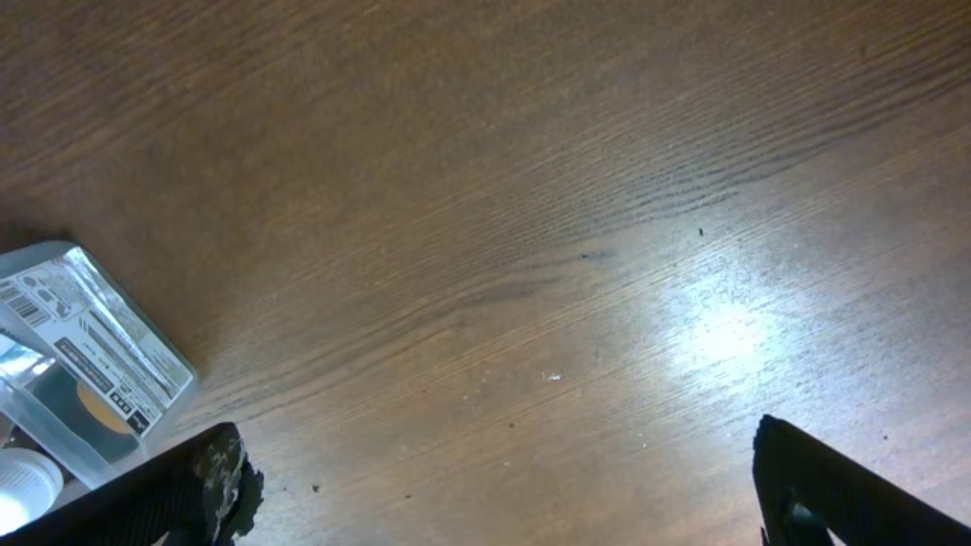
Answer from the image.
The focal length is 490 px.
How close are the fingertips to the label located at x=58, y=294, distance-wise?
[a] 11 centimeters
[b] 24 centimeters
b
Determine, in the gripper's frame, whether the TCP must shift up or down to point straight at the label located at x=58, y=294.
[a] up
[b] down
b
